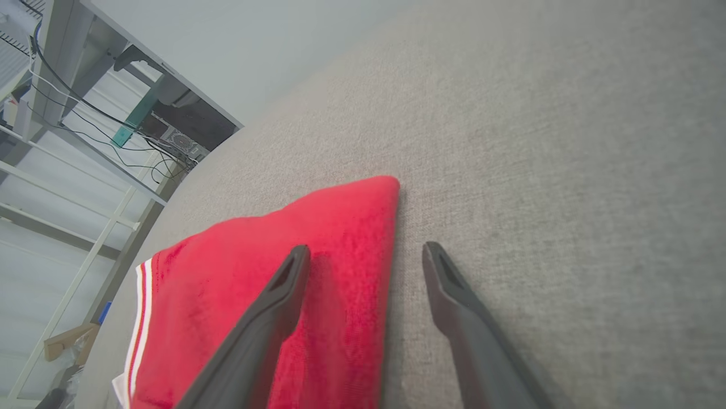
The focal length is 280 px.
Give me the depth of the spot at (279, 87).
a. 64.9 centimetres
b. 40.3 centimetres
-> a.
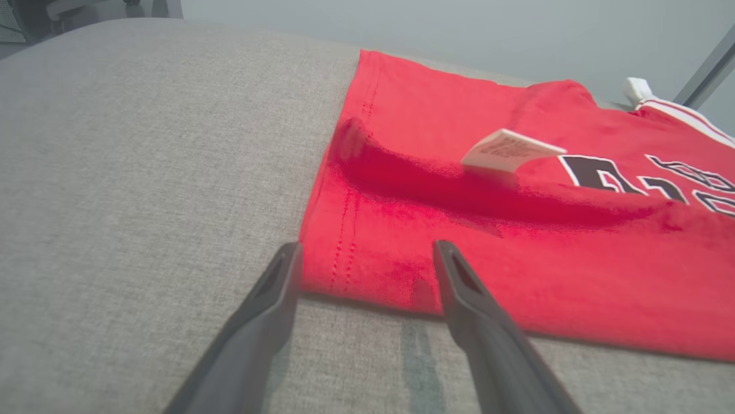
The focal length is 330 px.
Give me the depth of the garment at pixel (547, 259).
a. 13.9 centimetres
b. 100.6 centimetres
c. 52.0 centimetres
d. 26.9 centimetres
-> a.
